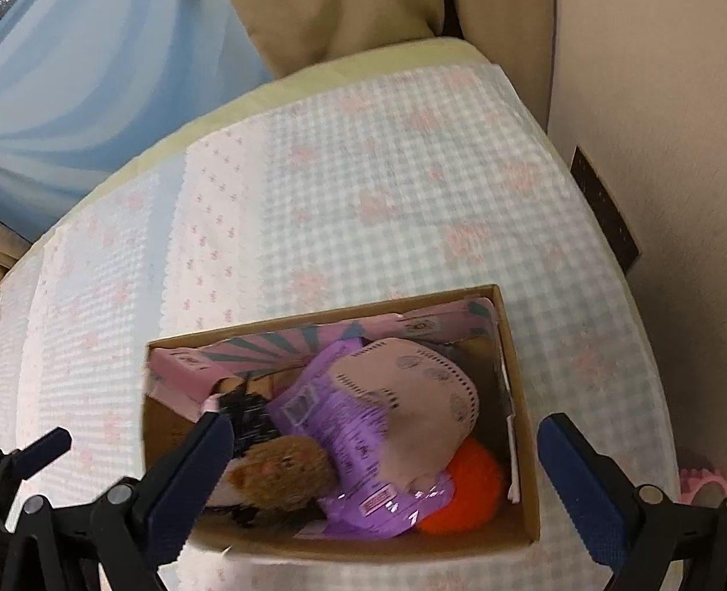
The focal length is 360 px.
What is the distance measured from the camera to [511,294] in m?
0.31

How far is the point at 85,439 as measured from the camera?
414mm

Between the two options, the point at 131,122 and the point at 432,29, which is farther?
the point at 131,122

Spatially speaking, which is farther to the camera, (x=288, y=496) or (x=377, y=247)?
(x=377, y=247)

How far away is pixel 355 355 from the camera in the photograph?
0.819ft

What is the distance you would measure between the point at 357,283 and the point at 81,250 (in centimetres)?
66.0

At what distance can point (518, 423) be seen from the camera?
0.19 m

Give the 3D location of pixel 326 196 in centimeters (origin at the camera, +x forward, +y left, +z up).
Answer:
(42.9, 4.5, 12.2)

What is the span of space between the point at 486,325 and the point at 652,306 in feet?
1.28

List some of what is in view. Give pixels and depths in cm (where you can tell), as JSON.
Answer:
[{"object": "orange ball", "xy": [464, 493], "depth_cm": 18.7}, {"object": "beige wall", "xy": [704, 206]}, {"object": "blue curtain", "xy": [60, 89]}, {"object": "cardboard box", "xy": [520, 476], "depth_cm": 18.2}, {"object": "pink cloth", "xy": [417, 406], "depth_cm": 18.3}]

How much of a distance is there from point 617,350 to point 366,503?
0.801 ft

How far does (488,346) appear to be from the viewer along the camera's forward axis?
0.29m

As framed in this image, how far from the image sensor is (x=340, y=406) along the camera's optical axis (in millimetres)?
256

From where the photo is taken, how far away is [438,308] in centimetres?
24.2

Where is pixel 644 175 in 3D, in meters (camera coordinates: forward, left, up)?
(0.379, -0.397, 0.179)

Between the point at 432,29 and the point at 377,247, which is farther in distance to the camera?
the point at 432,29

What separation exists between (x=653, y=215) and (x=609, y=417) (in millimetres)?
333

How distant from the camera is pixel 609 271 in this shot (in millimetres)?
283
